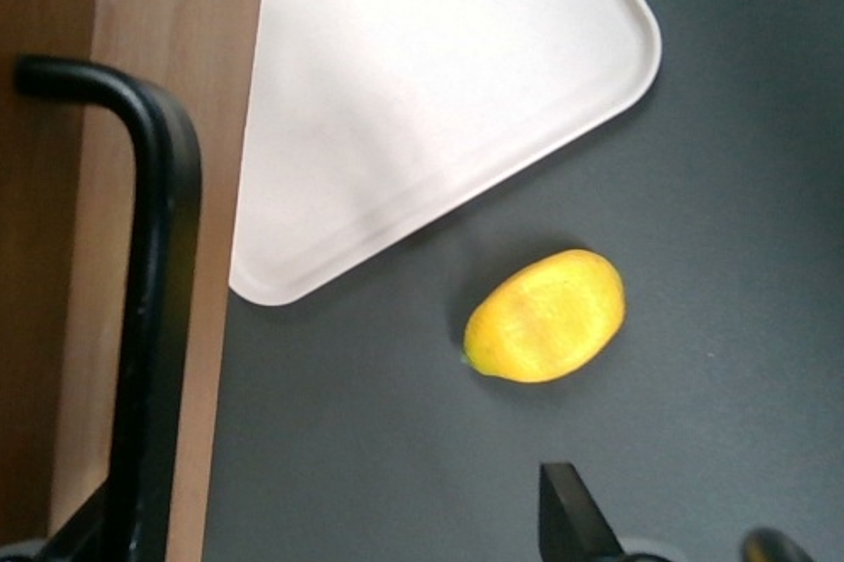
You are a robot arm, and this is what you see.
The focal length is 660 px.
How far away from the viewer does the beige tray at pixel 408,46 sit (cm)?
35.7 cm
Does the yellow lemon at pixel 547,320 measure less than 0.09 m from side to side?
yes
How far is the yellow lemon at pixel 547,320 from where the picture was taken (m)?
0.311 m
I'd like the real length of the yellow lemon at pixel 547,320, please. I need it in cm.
8.3 cm
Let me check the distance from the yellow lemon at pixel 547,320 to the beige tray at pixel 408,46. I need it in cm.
16.5 cm
